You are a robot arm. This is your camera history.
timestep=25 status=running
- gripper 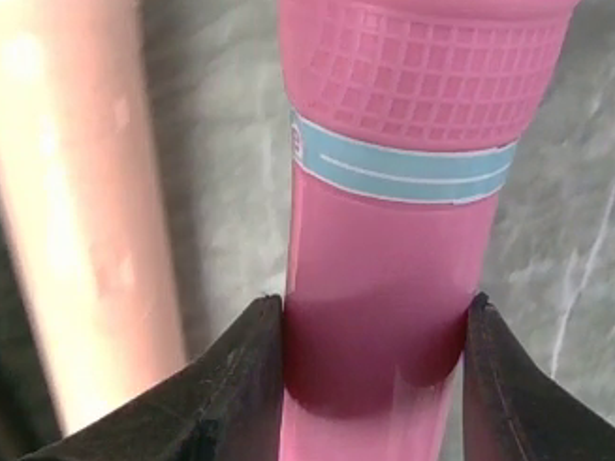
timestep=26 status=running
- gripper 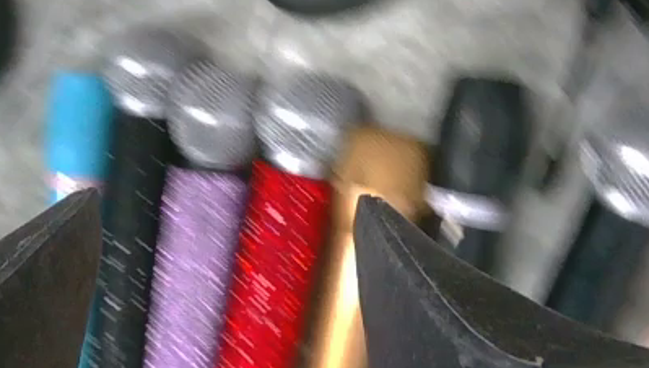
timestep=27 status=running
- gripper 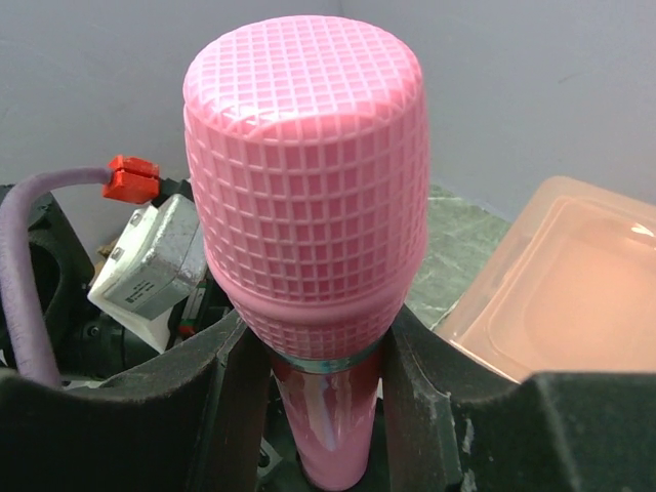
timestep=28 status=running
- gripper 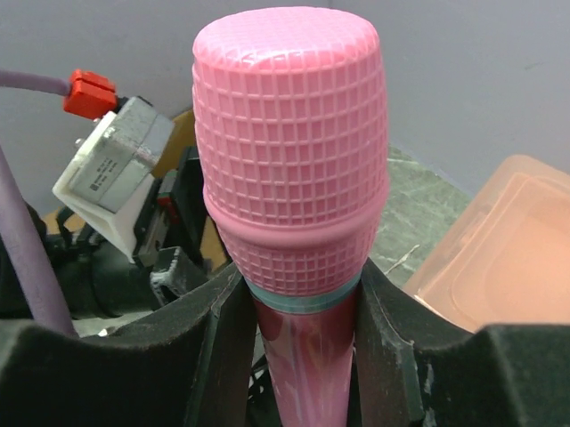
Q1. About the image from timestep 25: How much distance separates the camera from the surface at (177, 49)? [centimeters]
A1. Around 20.1 centimeters.

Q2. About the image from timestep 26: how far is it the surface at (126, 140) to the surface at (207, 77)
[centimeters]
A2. Around 6.1 centimeters.

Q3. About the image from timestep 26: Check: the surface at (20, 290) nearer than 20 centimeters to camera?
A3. Yes.

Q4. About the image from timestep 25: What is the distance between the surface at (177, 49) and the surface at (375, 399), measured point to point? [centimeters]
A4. Around 10.5 centimeters.

